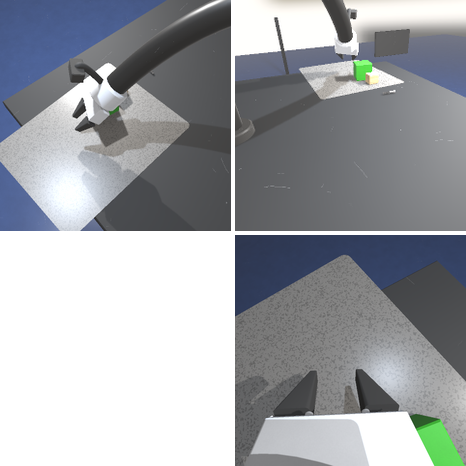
<question>Estimate, in the real 3D scene, the distance from pixel (435, 346) to pixel (452, 283). Use inches.</question>
<answer>about 4.1 inches</answer>
<question>Estimate, in the real 3D scene, the distance from pixel (267, 294) to pixel (259, 258). Use inches.</question>
<answer>about 13.4 inches</answer>
<question>Estimate, in the real 3D scene, the distance from pixel (298, 242) to pixel (235, 407). Use inches.</question>
<answer>about 50.9 inches</answer>
<question>Say the depth of pixel (267, 294). Use inches.</question>
<answer>about 39.0 inches</answer>
<question>Depth to pixel (259, 258), please. Use inches.</question>
<answer>about 43.1 inches</answer>
<question>I want to know how far pixel (235, 407) is from the camera. Use inches.</question>
<answer>about 7.5 inches</answer>
